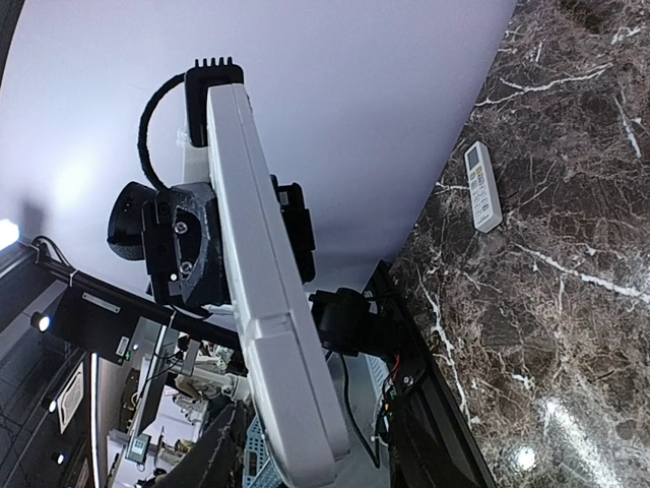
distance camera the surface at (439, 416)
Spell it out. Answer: three hundred sixty-four millimetres
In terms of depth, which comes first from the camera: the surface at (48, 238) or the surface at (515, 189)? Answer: the surface at (515, 189)
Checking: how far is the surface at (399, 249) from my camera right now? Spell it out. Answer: six hundred eighty millimetres
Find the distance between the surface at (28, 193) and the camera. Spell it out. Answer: five hundred eighty-one millimetres
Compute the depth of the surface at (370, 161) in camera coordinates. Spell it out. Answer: six hundred six millimetres
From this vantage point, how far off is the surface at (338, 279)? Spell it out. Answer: six hundred ninety-three millimetres
